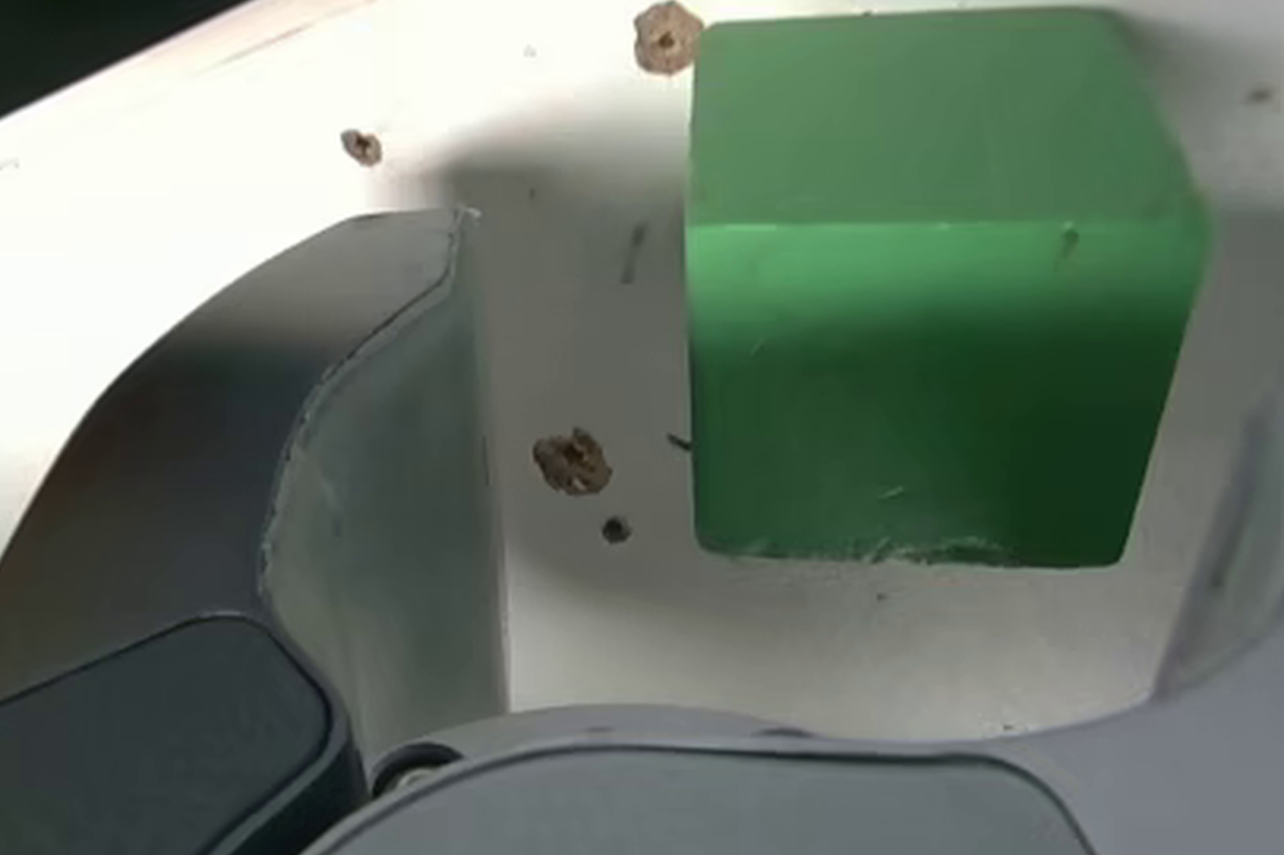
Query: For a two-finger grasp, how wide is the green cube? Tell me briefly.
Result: 1.6in
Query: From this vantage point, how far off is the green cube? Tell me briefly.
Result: 3.8in, roughly.
